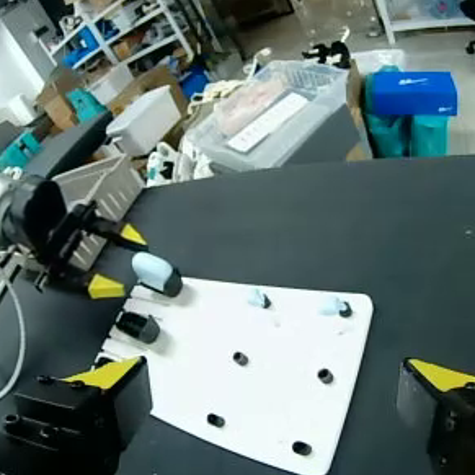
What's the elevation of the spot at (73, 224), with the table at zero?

Its height is 121 mm.

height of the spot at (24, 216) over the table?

Its height is 182 mm.

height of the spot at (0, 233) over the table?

Its height is 179 mm.

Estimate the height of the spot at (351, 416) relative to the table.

Its height is 0 mm.

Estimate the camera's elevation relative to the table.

The camera is at 264 mm.

